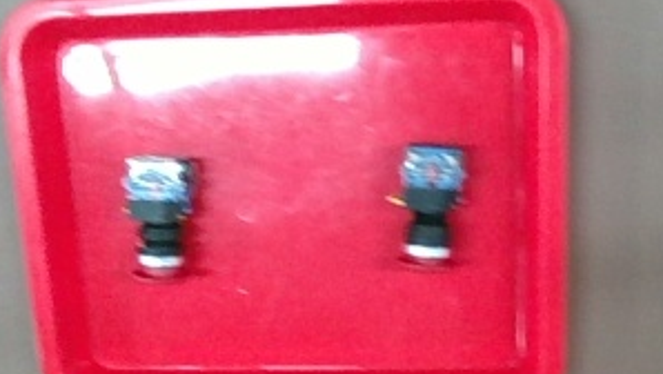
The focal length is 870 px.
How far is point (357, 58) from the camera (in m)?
0.52
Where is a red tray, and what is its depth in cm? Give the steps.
Position in the image: (294, 90)
Endpoints: (18, 197), (566, 197)
Size in the image = 566 − 18 = 548 px
True size ≈ 33.5 cm
Depth = focal length × true size ÷ size in the image = 870 × 33.5 ÷ 548 = 53.2 cm
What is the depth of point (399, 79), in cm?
52.0
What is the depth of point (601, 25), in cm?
50.5
